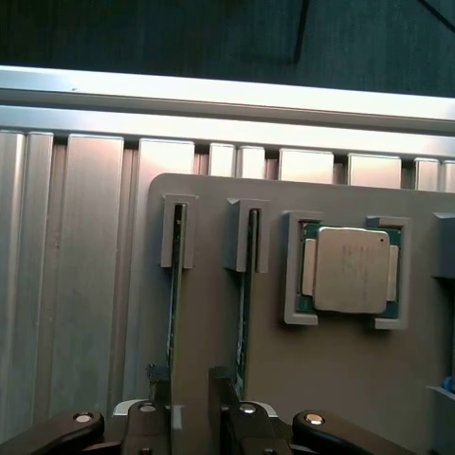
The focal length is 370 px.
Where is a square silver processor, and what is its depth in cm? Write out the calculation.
Pixel: (351, 267)
Opposite edges: (349, 312), (354, 228)
Size in pixels = sqrt((354 - 349)**2 + (312 - 228)**2) = 84 px
True size ~ 4.2 cm
Distance = focal length * true size / size in pixels = 370 * 4.2 / 84 = 18.5 cm
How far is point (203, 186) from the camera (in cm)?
20.4
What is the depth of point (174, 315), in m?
0.179
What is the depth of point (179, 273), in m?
0.175
